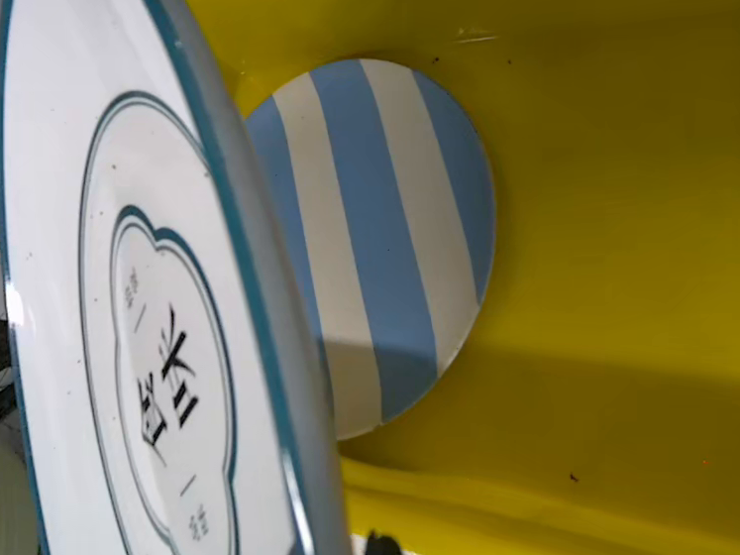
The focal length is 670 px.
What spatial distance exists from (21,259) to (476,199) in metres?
0.21

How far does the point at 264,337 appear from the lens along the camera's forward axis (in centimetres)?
7.1

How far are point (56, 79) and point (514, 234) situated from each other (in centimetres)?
23.1

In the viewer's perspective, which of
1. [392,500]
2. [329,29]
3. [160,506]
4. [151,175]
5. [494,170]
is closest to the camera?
[151,175]

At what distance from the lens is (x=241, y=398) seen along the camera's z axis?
0.421ft

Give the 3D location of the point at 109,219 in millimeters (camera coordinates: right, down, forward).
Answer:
(-66, -14, 166)

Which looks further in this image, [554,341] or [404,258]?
[404,258]

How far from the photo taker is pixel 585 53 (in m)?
0.33

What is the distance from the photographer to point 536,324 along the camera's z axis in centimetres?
32.3

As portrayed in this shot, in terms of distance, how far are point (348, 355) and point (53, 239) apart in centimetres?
18.9

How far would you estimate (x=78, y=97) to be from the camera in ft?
0.51

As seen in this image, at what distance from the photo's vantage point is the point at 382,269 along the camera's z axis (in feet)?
1.16

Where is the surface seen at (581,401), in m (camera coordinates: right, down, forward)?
(0.093, 0.050, 0.307)

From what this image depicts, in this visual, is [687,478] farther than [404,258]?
No

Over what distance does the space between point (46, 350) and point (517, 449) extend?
0.21m

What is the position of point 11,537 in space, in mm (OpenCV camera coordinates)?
(-223, 148, 426)

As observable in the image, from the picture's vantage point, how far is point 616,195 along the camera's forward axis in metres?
0.31

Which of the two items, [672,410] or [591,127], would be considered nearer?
[672,410]

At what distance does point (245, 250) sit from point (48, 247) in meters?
0.15

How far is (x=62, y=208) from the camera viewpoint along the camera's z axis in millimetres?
183

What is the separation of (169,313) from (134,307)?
21 mm

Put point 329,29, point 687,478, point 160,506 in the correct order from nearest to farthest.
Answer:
point 160,506, point 687,478, point 329,29

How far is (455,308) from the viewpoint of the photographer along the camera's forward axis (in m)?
0.33
